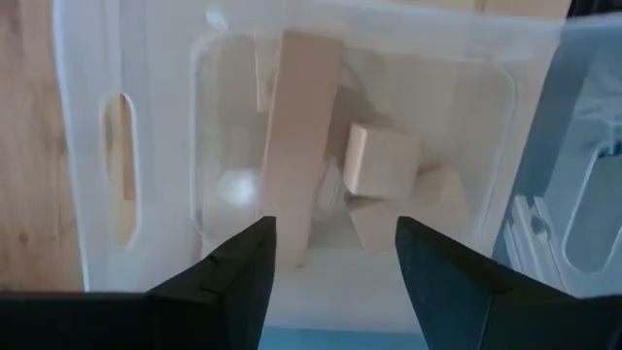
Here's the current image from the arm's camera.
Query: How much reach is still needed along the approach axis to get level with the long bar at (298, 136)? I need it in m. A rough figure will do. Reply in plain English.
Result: Ignoring sideways offset, the long bar at (298, 136) is ahead of the fingertips along the gripper's pointing direction by 0.05 m.
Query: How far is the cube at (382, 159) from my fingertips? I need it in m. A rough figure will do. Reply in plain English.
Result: The cube at (382, 159) sits 0.05 m from the gripper's fingertips.
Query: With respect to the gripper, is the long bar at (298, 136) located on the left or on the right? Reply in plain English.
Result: The side of the gripper that the long bar at (298, 136) is on is the left.
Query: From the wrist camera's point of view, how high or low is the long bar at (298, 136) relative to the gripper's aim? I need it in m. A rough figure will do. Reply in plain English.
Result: Looking through the wrist camera, the vertical separation between the gripper's forward line and the long bar at (298, 136) is 0.02 m up.
